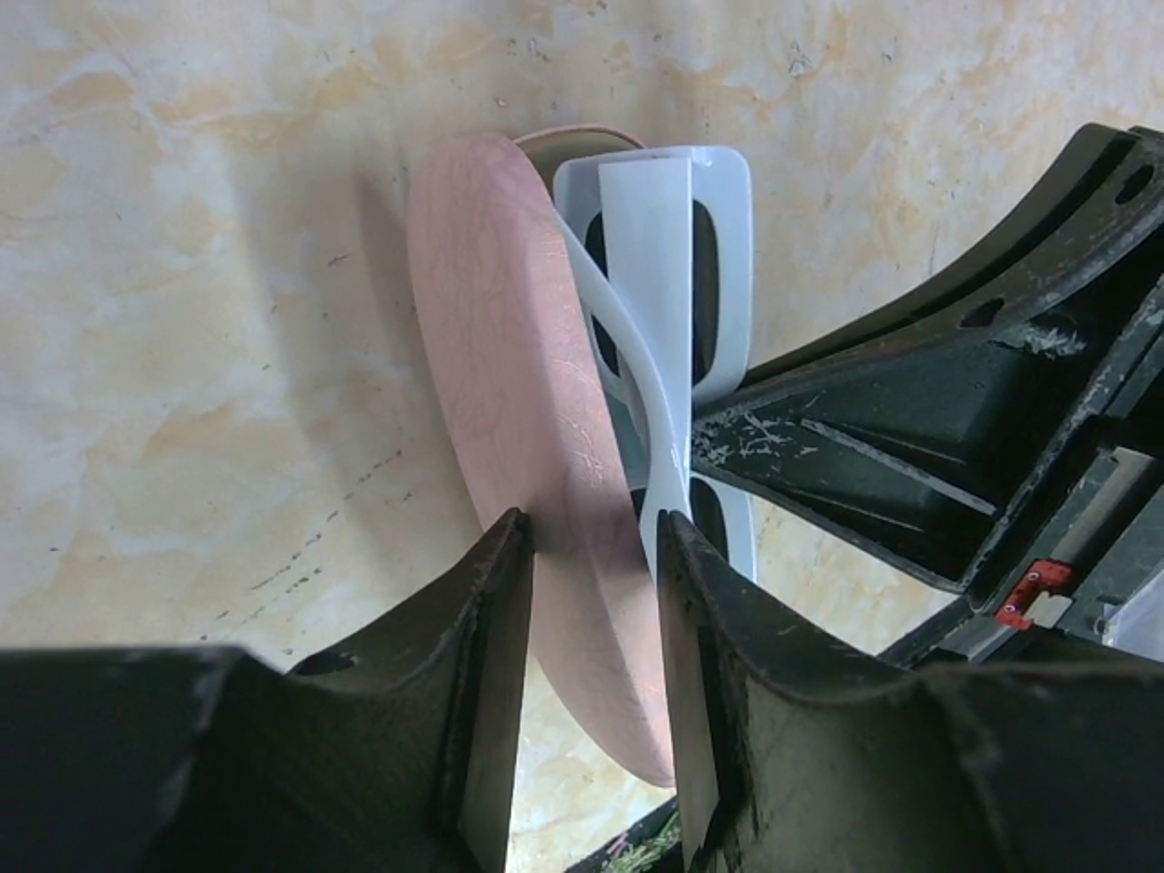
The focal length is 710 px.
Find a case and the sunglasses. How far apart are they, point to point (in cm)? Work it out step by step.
Case: at (521, 401), depth ≈ 13.7 cm
Sunglasses: at (659, 237), depth ≈ 15.1 cm
Difference across the image ≈ 4.5 cm
Depth difference = 15.1 − 13.7 = 1.4 cm
Straight-line distance = √(difference across the image² + depth difference²) = √(4.5² + 1.4²) = 4.7 cm
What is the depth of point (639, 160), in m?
0.147
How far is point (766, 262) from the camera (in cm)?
26.2
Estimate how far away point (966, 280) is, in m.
0.160
